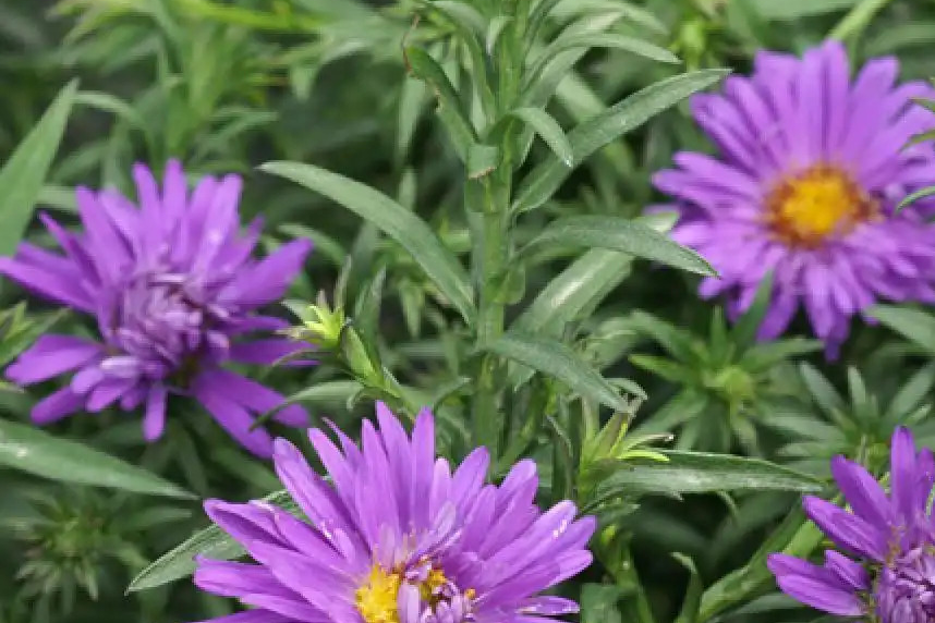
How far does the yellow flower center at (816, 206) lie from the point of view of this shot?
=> ~11.1 inches.
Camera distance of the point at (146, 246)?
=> ~10.0 inches.
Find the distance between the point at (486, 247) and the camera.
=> ~8.7 inches.
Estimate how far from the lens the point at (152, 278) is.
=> ~9.8 inches.
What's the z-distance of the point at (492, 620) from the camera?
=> ~8.0 inches.
